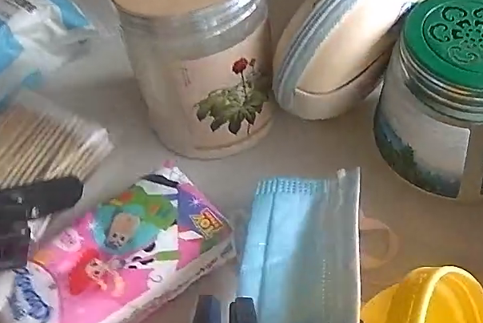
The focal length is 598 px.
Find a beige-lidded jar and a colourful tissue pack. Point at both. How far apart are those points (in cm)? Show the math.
Beige-lidded jar: pixel (194, 46), depth ≈ 26.3 cm
Colourful tissue pack: pixel (117, 270), depth ≈ 26.3 cm
Offset across the image ≈ 10.6 cm
Depth offset = 26.3 - 26.3 = 0.0 cm
Straight-line distance = sqrt(offset across the image^2 + depth offset^2) = sqrt(10.6^2 + 0.0^2) = 10.6 cm
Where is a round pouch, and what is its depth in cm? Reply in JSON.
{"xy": [349, 54], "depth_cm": 25.8}
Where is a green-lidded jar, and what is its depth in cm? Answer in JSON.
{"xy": [465, 101], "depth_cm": 23.3}
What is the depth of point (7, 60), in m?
0.358
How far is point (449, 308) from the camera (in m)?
0.214
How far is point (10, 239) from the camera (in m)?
0.253
